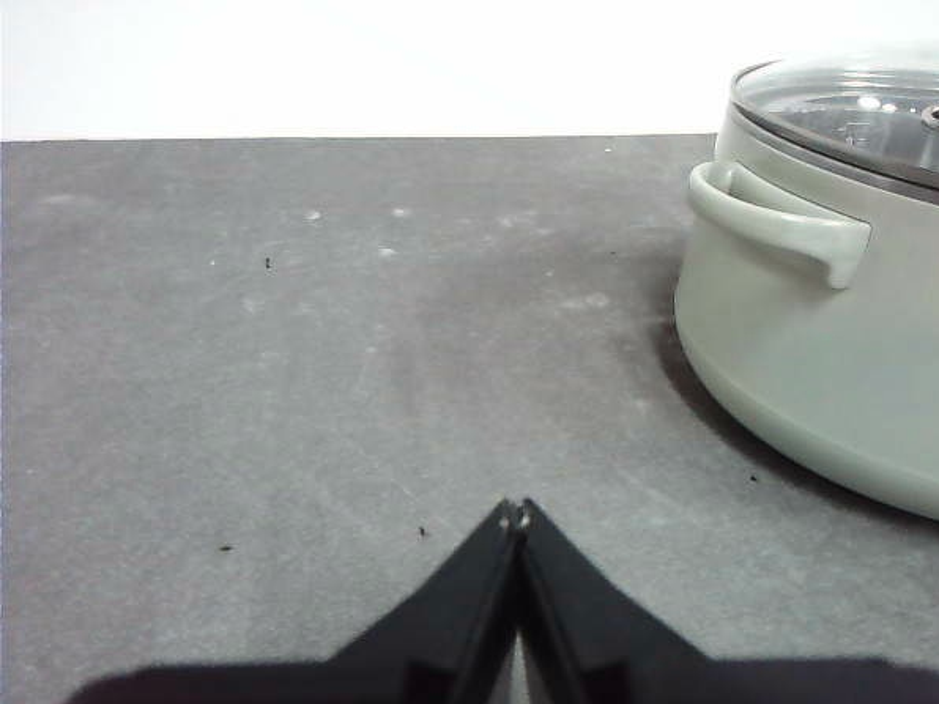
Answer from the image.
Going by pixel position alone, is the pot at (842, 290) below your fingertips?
no
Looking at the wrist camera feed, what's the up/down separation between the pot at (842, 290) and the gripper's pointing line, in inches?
up: 0.5
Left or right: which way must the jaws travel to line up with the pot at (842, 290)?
right
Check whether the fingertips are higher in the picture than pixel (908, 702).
yes
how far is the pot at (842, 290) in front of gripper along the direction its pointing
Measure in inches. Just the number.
5.3
